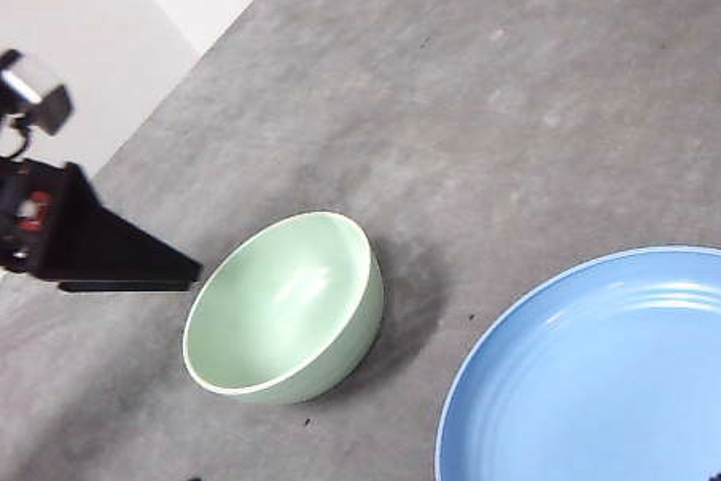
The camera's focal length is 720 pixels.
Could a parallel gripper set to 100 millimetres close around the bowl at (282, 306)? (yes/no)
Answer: No
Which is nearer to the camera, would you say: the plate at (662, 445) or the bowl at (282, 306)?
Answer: The plate, it seems.
